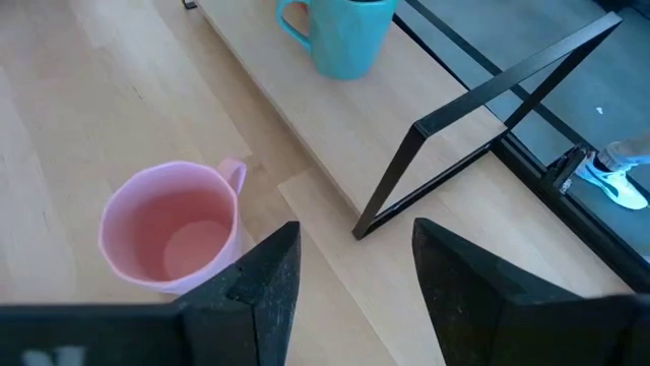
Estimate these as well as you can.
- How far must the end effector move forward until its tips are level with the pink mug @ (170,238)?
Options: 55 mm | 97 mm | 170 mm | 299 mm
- 170 mm
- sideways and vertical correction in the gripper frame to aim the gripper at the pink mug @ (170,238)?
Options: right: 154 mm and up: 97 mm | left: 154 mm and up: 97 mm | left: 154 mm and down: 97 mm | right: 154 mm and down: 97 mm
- left: 154 mm and down: 97 mm
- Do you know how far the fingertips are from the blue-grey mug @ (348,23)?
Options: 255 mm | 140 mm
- 255 mm
